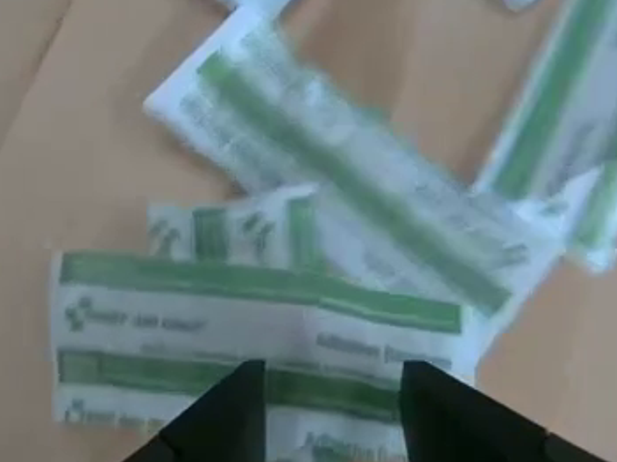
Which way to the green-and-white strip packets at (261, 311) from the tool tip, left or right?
left
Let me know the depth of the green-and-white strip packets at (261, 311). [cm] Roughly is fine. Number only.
12
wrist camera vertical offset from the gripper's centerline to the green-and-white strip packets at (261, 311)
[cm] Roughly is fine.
1 up
